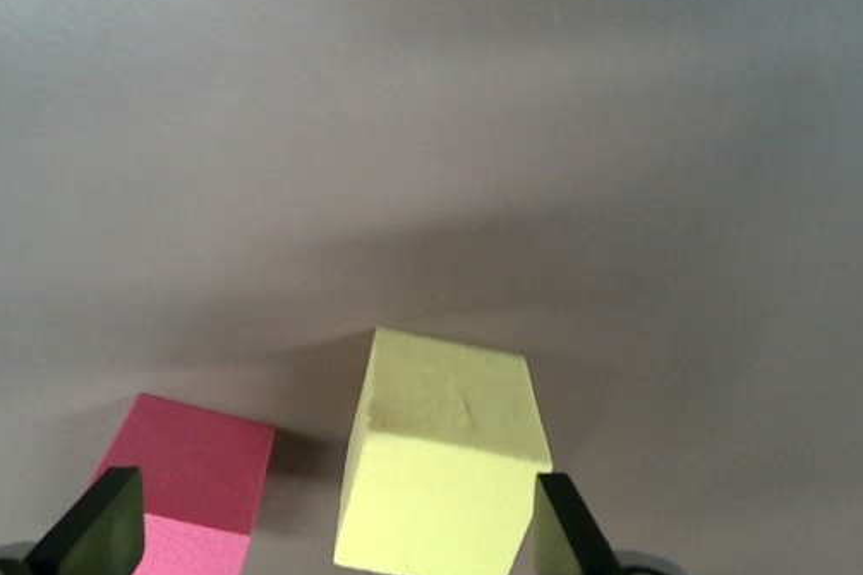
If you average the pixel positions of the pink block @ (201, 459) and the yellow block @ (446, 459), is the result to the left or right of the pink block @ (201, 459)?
right
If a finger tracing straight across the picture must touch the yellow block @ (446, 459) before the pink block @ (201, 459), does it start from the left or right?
right
